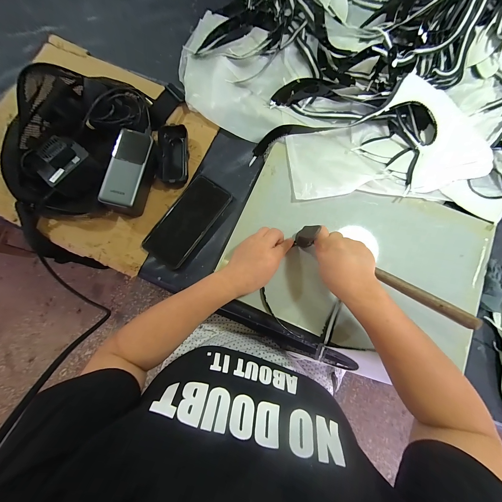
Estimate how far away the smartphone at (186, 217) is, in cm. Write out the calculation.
Opposite edges: (215, 183), (156, 259)
Actual size across the line of sight ≈ 16.7 cm
Apparent size = √((215 − 156)² + (259 − 183)²) = 96 px
Focal length ≈ 220 px
Distance from the camera = focal length × actual size / apparent size = 220 × 16.7 / 96 = 38.3 cm
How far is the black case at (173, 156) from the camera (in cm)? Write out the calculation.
Opposite edges: (173, 124), (173, 187)
Actual size across the line of sight ≈ 11.3 cm
Apparent size = 187 − 124 = 63 px
Distance from the camera = focal length × actual size / apparent size = 220 × 11.3 / 63 = 39.5 cm
